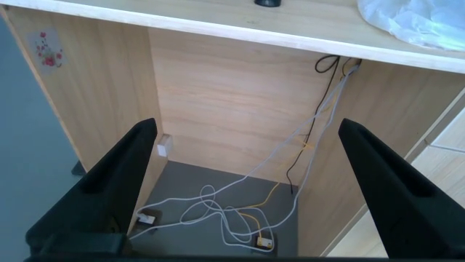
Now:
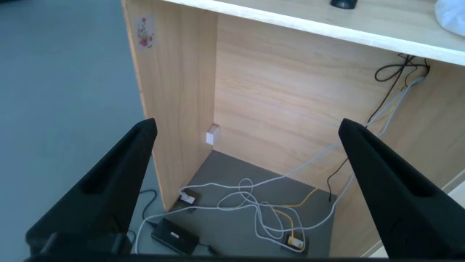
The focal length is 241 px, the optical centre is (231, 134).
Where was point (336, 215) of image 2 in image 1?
[299, 206]
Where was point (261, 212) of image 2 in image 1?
[227, 218]
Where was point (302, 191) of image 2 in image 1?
[265, 188]
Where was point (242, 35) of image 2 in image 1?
[176, 38]
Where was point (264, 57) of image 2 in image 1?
[203, 59]
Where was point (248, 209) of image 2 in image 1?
[212, 217]
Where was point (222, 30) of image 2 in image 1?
[154, 35]
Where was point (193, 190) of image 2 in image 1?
[152, 208]
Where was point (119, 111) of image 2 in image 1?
[56, 133]
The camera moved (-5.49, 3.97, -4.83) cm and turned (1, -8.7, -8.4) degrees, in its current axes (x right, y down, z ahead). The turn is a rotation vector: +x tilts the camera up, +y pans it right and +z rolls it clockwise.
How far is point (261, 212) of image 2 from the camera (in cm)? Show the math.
Same point in image 1: (227, 218)
Lens distortion: small
Corrected for the turn = (227, 218) rotated by (-1, 8.7, 8.4) degrees = (251, 224)
Parallax in y = 224 - 212 = 12 px
Pixels from centre = 224 - 134 = 90 px
Depth = (focal length * move down - pixels from centre * move ahead) / parallax = (241 * 3.97 - 90 * (-4.83)) / 12 = (956.77 - (-434.7)) / 12 = 1391.47 / 12 = 116.0 cm
